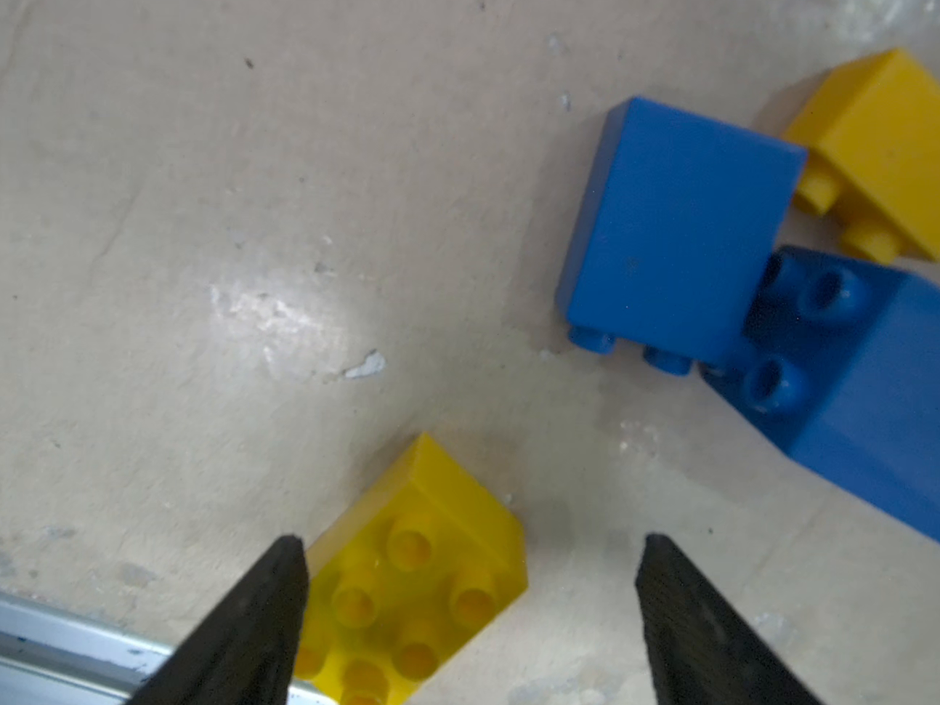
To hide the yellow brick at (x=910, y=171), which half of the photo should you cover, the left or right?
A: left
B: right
B
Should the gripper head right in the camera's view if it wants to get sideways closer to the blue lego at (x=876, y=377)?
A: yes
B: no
A
